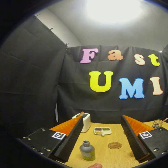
depth order the point at (103,99) vs the point at (86,44) - farther ... the point at (86,44)
deeper object, the point at (100,117) vs the point at (74,34) ... the point at (74,34)
camera-nearest of the point at (43,98) and the point at (86,119) ... the point at (86,119)
the point at (148,102) depth estimate ... 688 millimetres
